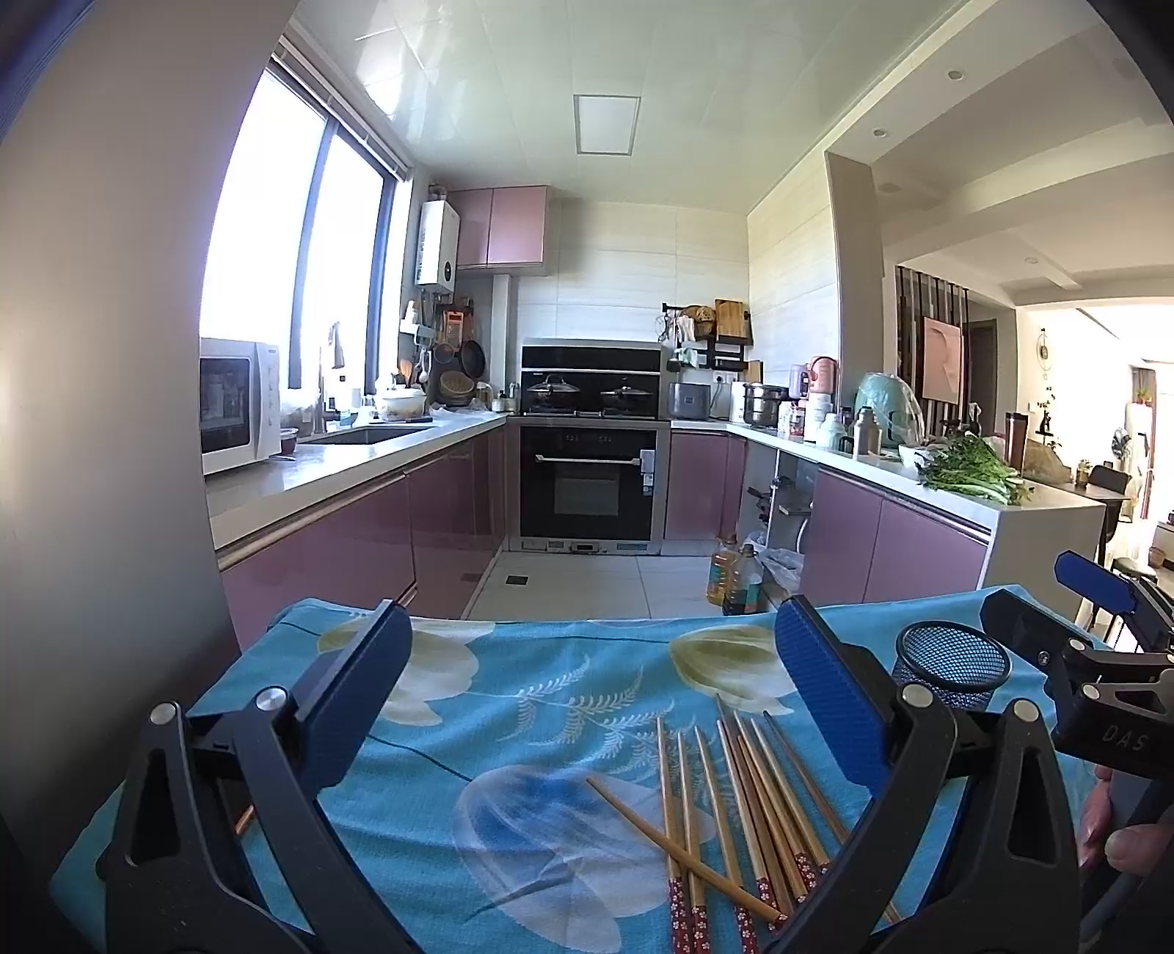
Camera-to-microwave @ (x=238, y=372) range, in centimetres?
64.3 cm.
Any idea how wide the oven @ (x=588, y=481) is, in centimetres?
87.6 cm.
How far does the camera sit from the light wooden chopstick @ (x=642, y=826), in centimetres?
20.1 cm.
